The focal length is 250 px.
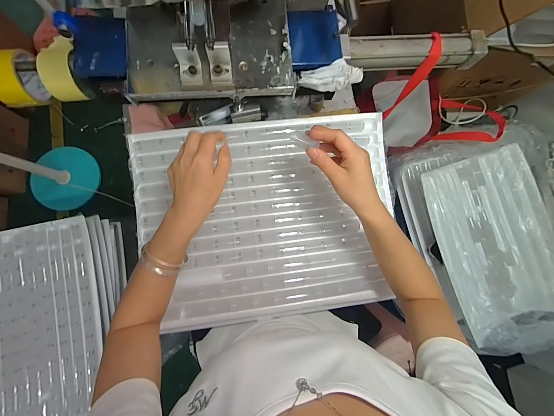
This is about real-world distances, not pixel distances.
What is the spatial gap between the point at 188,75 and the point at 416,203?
0.670 m

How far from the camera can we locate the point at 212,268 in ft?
1.420

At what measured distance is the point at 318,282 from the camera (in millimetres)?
448

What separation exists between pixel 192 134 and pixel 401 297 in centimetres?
37.9

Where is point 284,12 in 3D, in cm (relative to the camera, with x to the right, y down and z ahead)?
(1.1, -31.8, 40.7)

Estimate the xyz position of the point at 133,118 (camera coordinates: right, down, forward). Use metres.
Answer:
(-0.321, -0.200, 0.562)

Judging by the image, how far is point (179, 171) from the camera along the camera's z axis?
32.2cm

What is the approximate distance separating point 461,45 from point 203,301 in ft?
2.185

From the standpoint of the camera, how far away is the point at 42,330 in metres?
0.593

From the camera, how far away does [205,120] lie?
1.569 feet

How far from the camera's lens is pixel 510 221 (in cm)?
70.0

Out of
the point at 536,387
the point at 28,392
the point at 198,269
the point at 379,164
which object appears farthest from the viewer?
the point at 536,387

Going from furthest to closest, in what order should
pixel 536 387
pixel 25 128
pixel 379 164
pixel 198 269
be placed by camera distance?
pixel 25 128
pixel 536 387
pixel 379 164
pixel 198 269

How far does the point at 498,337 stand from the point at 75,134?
66.16 inches

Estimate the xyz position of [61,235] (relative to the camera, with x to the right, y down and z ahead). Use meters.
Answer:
(-0.534, 0.067, 0.621)

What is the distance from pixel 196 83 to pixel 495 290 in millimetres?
905

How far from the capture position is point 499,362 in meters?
1.052

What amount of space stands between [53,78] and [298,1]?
517mm

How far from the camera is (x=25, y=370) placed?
57.5cm

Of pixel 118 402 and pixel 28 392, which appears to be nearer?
pixel 118 402

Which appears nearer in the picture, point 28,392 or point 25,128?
point 28,392

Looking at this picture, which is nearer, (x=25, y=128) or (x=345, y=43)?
(x=345, y=43)

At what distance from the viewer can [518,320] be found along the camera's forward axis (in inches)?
27.55
